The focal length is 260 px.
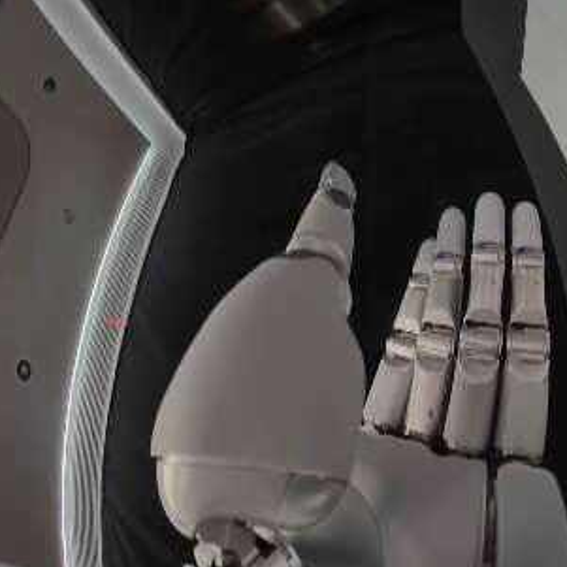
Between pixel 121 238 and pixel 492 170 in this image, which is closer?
pixel 492 170

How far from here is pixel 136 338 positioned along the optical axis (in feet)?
4.552

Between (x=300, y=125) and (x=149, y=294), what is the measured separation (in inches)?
42.90

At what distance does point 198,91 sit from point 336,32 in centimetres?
86.0

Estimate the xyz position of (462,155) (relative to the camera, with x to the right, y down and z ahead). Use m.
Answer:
(0.599, -0.368, 0.696)

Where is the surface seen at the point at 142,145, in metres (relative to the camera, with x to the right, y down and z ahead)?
(-0.911, -0.662, 1.441)

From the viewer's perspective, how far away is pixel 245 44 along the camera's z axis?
1154mm

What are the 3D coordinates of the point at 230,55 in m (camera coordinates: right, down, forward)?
(-0.342, -0.978, 1.212)

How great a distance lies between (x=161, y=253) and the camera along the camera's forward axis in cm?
145.8

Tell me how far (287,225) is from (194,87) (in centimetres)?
103.3

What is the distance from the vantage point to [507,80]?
0.884 feet

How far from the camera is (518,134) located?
276mm

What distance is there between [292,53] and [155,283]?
123.3 centimetres

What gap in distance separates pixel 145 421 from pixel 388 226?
1.321 metres

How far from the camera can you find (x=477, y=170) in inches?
25.79

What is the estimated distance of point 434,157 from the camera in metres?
0.753

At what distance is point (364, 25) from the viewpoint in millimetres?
960

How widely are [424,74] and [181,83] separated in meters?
1.357

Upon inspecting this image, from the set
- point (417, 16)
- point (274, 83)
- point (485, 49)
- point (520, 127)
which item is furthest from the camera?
point (274, 83)

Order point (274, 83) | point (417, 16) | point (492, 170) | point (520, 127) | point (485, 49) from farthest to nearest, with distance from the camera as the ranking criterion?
point (274, 83)
point (417, 16)
point (492, 170)
point (485, 49)
point (520, 127)

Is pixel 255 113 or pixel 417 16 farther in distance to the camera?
pixel 255 113

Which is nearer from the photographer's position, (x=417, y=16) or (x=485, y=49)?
(x=485, y=49)

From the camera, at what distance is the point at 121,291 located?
1.438 m
